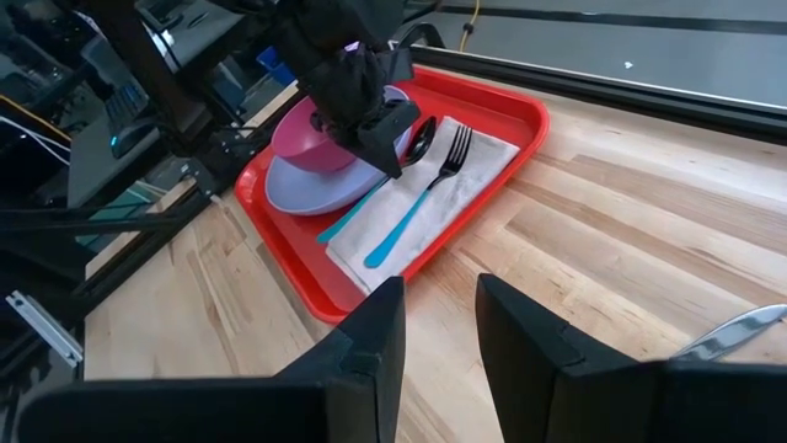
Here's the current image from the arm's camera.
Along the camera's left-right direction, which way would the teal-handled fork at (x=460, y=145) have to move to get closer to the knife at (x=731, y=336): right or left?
right
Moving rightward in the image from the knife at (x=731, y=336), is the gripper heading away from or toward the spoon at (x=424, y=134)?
away from
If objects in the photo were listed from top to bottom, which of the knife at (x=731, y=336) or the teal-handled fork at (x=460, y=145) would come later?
the knife
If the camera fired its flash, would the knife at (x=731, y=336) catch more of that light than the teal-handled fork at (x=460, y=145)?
yes
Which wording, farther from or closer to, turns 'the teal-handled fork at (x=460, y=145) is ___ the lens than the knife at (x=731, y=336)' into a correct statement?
farther from
